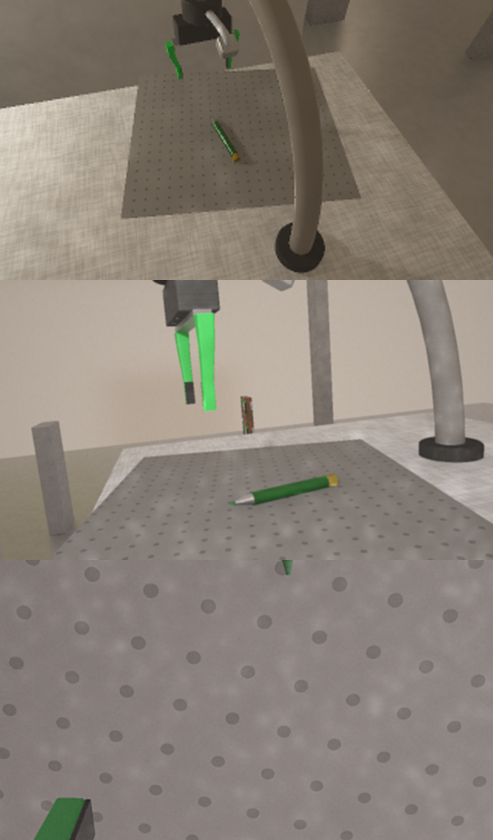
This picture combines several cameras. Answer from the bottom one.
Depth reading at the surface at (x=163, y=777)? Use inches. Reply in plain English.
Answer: About 12.1 inches from the camera.
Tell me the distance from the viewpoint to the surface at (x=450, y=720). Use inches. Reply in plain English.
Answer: It's about 11.5 inches away.
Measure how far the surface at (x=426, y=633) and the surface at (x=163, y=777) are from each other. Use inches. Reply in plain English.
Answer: About 5.2 inches, straight-line.
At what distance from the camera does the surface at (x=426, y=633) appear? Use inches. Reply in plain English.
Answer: Its depth is about 10.7 inches.
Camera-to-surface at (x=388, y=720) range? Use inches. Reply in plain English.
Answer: Its depth is about 11.5 inches.
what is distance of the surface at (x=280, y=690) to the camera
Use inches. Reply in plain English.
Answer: I'd say 11.2 inches.
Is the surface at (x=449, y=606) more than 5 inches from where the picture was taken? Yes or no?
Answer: Yes.
